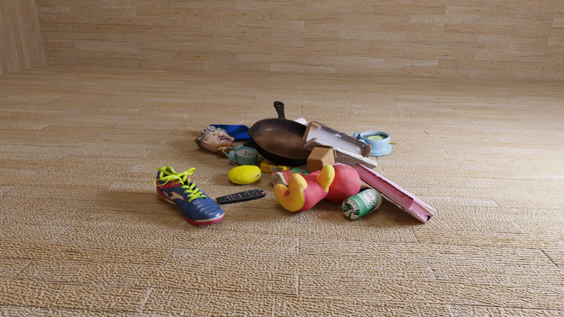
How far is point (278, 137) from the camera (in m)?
1.273
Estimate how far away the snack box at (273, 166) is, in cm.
124.8
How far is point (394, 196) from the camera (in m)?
0.973
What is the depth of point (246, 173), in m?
1.107
